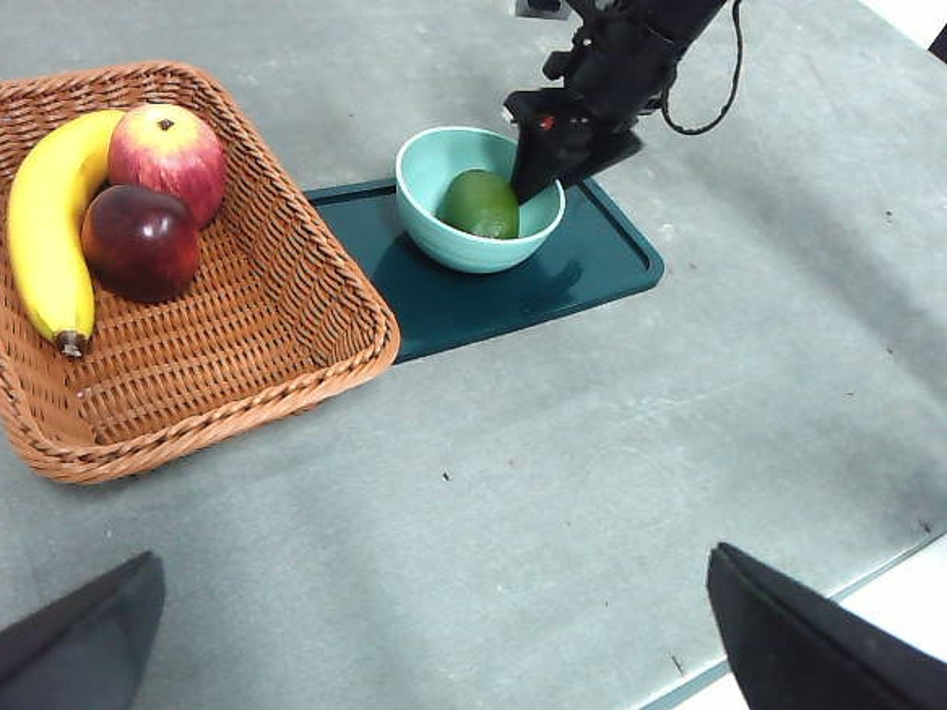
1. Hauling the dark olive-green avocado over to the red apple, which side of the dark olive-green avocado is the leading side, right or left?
left
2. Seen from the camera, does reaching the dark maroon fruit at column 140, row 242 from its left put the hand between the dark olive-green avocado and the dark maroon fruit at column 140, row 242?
no
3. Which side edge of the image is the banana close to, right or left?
left
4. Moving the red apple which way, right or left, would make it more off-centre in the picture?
left
